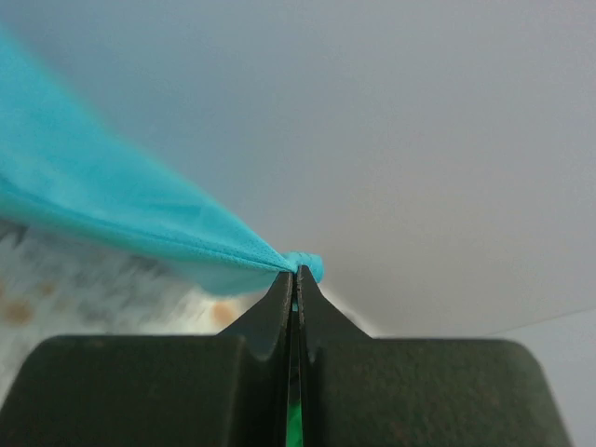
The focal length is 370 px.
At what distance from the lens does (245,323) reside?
0.087 metres

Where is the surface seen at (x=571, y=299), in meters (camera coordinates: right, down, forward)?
(0.345, 0.091, 0.457)

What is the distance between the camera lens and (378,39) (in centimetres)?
32.7

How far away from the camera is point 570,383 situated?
419 millimetres

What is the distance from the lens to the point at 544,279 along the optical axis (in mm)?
449

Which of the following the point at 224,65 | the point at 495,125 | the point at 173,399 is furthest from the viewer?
the point at 224,65

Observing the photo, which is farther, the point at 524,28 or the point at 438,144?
the point at 438,144

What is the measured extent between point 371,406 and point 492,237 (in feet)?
1.495

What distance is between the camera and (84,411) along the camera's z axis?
30 mm

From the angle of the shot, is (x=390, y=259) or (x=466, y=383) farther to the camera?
(x=390, y=259)

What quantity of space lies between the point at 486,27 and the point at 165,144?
0.365m

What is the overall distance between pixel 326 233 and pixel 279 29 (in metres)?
0.248

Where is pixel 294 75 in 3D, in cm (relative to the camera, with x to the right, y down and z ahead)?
(-0.4, -15.2, 36.5)

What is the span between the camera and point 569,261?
423 millimetres

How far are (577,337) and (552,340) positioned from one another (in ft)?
0.091

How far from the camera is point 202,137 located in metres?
0.438

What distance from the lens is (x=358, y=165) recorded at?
16.17 inches

